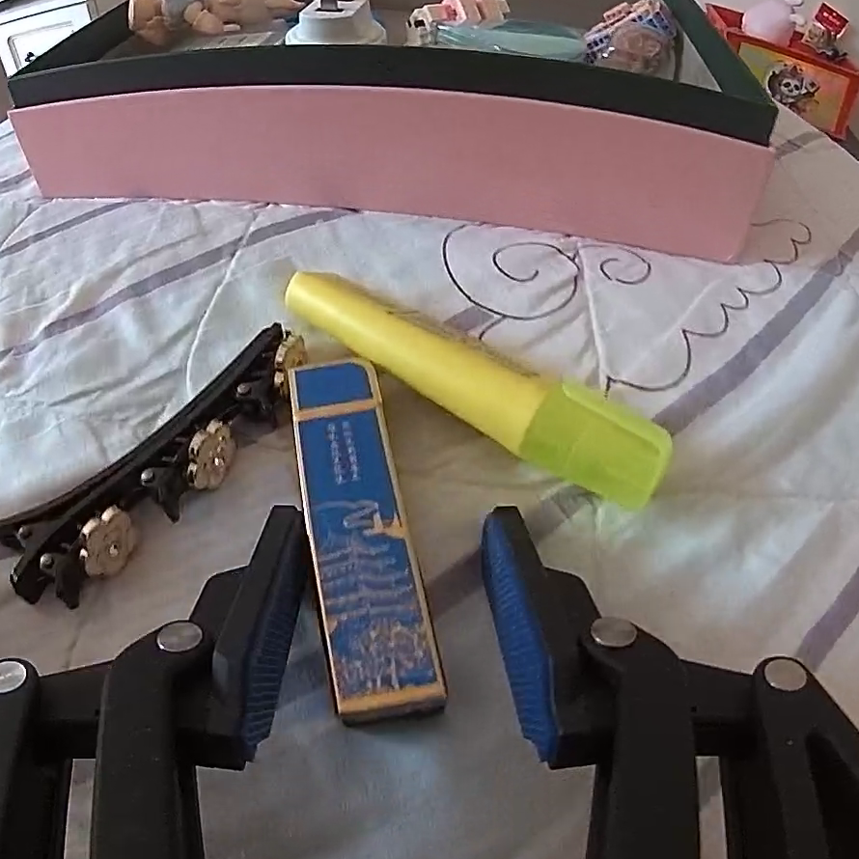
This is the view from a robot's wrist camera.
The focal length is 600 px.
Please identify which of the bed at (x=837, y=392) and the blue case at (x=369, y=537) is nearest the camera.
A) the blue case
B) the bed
A
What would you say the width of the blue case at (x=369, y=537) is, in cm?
1.9 centimeters.
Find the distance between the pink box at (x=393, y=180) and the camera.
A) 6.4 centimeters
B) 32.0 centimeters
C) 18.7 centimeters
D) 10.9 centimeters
C
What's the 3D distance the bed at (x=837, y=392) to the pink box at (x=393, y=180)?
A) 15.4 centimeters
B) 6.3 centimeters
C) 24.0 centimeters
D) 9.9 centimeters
A
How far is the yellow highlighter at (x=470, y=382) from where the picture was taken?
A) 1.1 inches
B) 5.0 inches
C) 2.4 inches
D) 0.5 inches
B
